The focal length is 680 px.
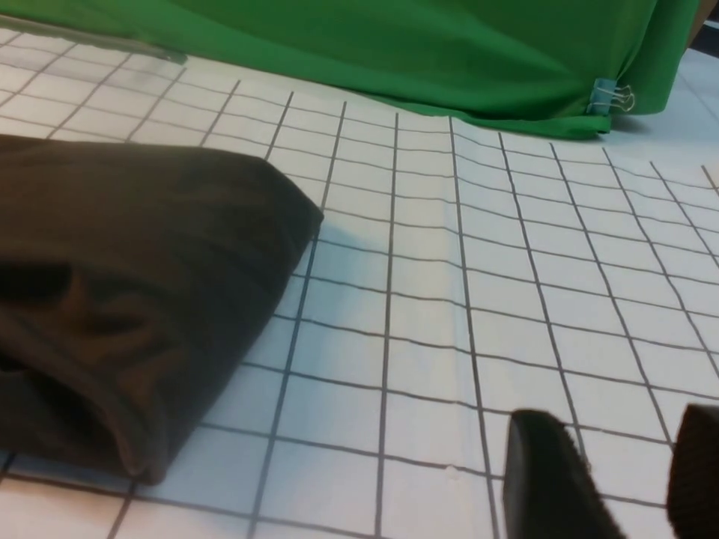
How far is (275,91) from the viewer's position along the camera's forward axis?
0.623 m

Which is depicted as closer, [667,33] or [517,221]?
[517,221]

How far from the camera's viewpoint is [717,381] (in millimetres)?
394

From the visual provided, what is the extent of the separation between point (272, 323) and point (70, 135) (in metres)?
0.231

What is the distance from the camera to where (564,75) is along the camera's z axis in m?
0.629

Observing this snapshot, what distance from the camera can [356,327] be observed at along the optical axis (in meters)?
0.370

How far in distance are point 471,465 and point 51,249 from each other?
0.201 meters

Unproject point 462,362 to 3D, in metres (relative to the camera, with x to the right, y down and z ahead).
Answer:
(0.055, 0.050, 0.364)

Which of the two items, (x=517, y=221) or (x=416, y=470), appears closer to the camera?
(x=416, y=470)

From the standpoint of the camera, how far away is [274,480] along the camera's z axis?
0.918ft

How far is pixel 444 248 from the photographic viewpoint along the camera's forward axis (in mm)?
456

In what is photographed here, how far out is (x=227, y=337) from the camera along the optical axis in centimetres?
29.2

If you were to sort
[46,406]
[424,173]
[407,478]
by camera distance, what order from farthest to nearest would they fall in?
[424,173] → [407,478] → [46,406]

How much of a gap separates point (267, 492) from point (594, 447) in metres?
0.163

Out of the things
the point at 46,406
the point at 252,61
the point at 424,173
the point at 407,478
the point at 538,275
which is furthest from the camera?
the point at 252,61

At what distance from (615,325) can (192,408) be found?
0.899ft

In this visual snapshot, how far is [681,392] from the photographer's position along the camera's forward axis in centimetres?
38.0

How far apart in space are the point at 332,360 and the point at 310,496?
0.084 meters

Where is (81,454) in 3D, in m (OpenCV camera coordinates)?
(-0.102, 0.068, 0.251)

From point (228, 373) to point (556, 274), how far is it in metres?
0.254

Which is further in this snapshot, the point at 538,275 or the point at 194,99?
the point at 194,99

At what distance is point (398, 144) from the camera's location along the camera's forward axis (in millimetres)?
582

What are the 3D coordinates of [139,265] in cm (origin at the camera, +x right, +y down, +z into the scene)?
(-9.0, -0.2, 28.0)
